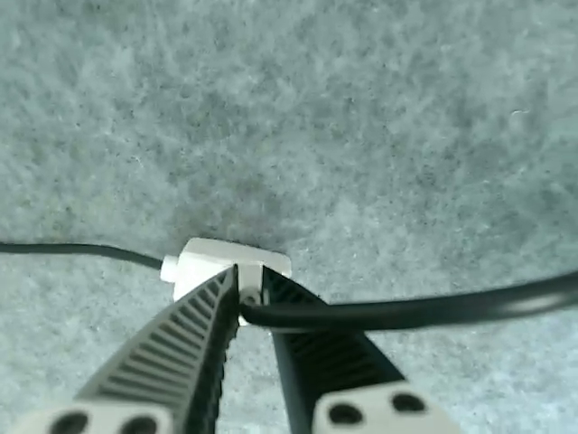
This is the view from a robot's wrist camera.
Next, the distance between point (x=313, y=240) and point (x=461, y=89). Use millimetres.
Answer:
79
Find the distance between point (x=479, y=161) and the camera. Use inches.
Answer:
6
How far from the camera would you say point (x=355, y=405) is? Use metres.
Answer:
0.07
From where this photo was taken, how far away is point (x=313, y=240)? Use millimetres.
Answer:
172
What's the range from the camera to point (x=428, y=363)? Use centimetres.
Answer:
21
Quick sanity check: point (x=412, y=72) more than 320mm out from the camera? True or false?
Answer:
false
